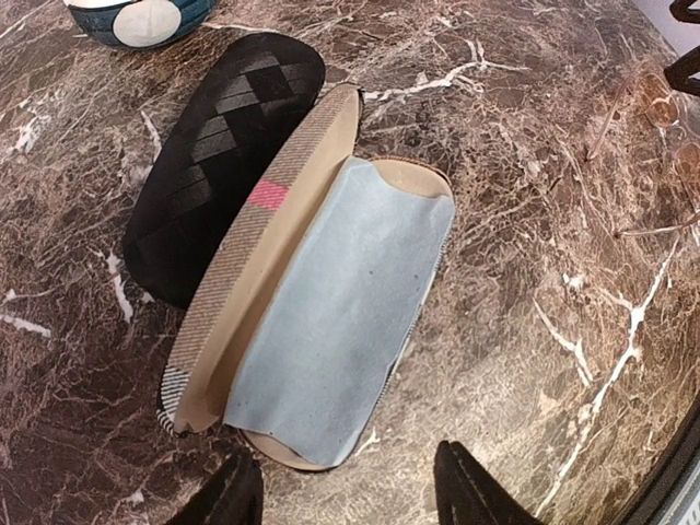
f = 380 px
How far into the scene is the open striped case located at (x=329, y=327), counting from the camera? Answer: 6.8 in
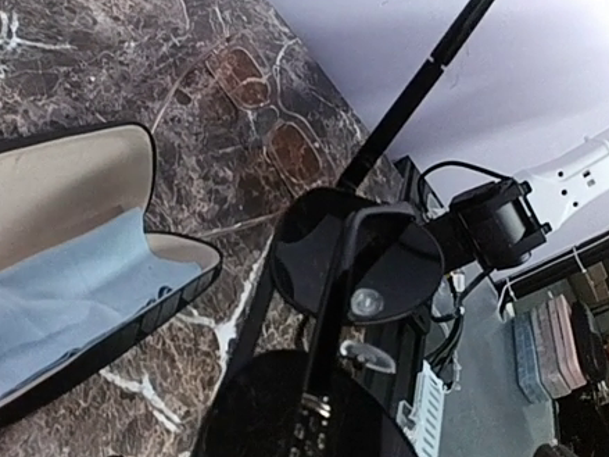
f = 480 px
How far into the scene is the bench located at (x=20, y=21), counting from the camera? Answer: 9.5 in
